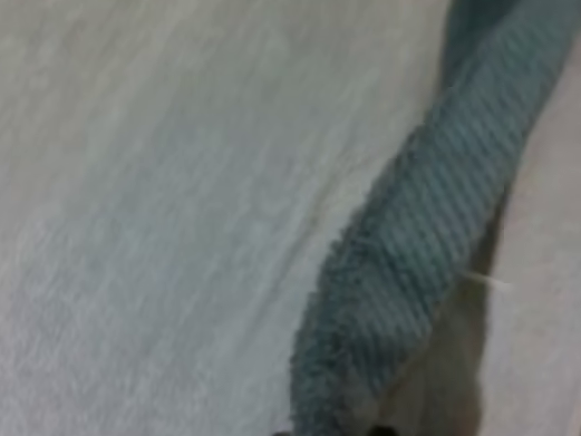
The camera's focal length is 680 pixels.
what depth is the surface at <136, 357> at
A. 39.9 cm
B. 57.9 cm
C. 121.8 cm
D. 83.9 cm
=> A.
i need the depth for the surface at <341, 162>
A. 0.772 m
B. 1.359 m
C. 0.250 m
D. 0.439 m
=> D.
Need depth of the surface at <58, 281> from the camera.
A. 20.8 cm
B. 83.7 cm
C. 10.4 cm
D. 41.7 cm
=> D.
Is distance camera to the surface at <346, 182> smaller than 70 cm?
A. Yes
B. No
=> A.
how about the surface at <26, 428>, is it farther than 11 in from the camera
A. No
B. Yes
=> B.
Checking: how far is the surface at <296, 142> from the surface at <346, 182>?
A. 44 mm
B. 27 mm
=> A.
